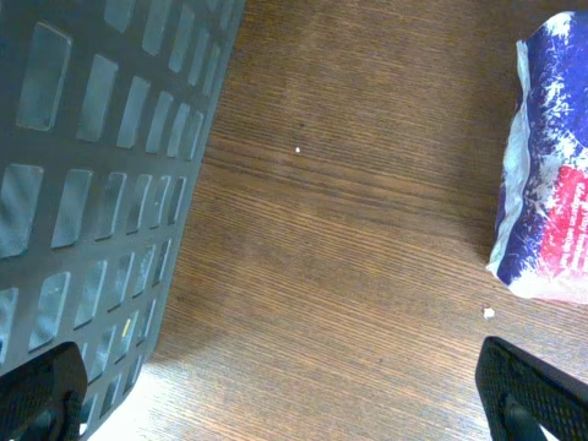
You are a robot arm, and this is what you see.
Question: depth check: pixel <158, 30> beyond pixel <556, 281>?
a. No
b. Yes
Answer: a. No

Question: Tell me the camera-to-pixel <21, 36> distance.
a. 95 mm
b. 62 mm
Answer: a. 95 mm

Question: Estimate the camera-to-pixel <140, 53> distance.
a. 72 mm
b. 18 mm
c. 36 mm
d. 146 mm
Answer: d. 146 mm

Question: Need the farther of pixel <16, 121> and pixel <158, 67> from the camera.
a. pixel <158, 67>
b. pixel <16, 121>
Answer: a. pixel <158, 67>

